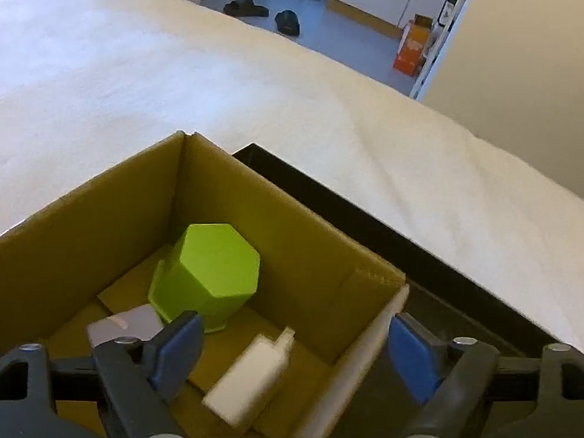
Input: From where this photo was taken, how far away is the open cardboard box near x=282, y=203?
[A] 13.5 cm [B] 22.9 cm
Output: [B] 22.9 cm
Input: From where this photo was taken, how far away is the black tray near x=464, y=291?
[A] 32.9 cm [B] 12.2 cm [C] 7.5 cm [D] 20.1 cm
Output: [A] 32.9 cm
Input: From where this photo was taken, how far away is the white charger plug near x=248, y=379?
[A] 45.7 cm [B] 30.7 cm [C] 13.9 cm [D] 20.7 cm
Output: [D] 20.7 cm
